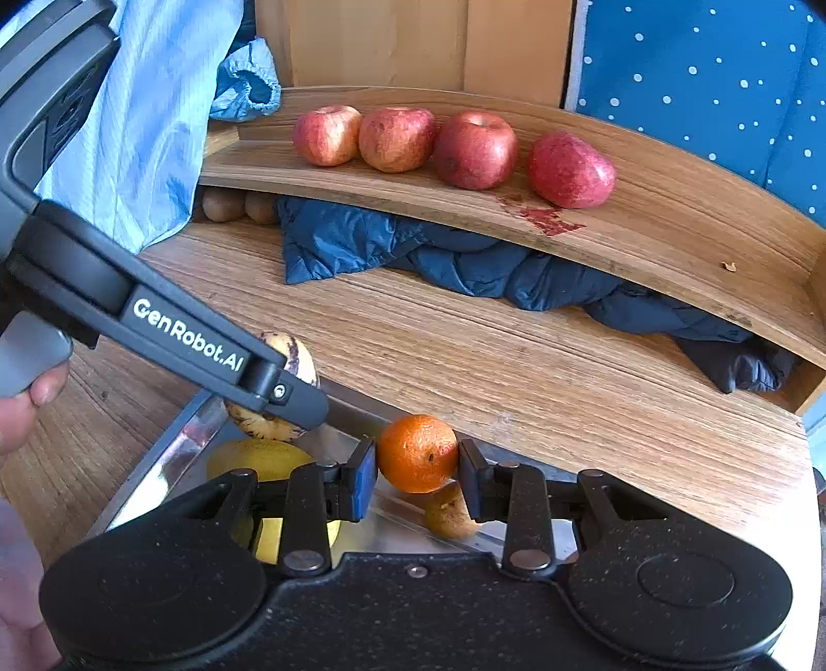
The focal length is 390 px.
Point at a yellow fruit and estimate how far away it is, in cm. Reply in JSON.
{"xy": [273, 460], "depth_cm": 14.4}
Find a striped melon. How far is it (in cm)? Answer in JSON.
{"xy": [253, 425], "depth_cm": 16.1}
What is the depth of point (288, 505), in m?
0.073
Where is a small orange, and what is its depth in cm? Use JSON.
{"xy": [417, 450], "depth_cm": 13.3}
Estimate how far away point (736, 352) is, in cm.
22.0
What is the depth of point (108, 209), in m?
0.283
